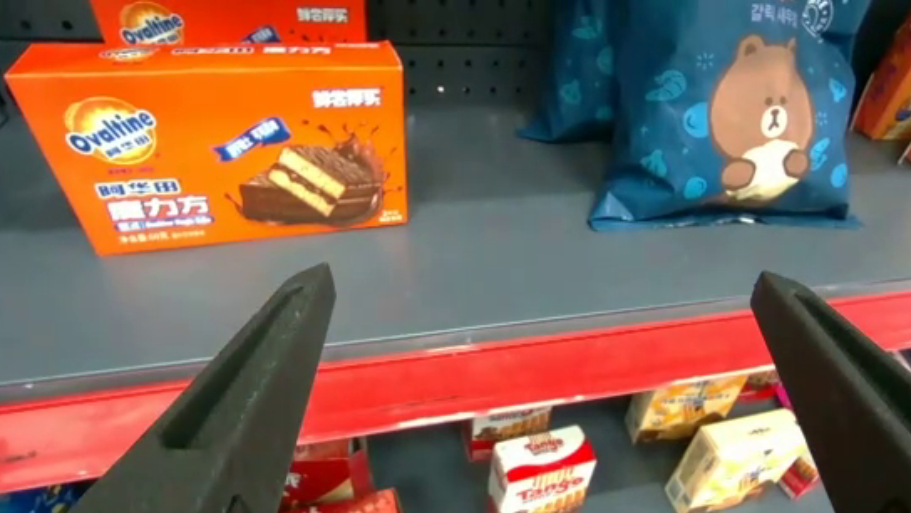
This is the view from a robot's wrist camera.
From the image, the width of the closed orange wafer box is estimated at 11.1cm.
In camera coordinates, the closed orange wafer box has a depth of 29.5cm.
